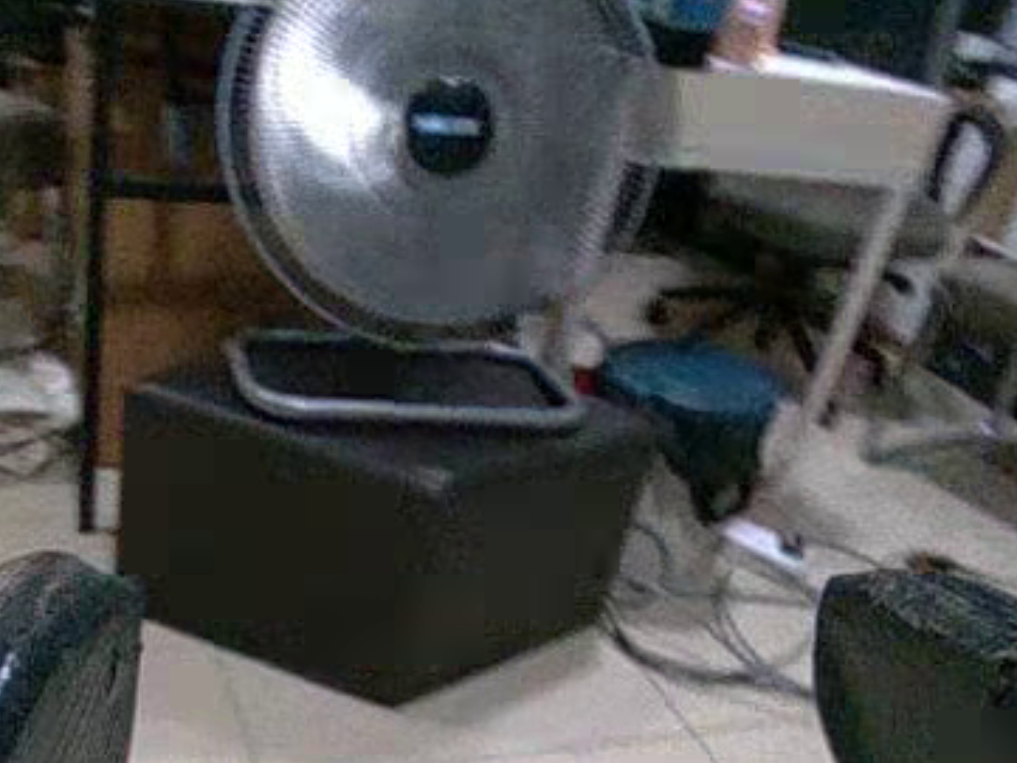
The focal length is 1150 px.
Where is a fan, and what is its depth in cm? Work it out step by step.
Position in the image: (435, 71)
Edge pixels: (223, 156), (626, 156)
Size in the image = 626 - 223 = 403 px
Physical size: about 39.9 cm
Distance from the camera = focal length * physical size / size in the image = 1150 * 39.9 / 403 = 113.9 cm
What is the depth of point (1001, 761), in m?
0.07
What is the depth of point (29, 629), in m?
0.08
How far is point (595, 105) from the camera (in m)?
1.13
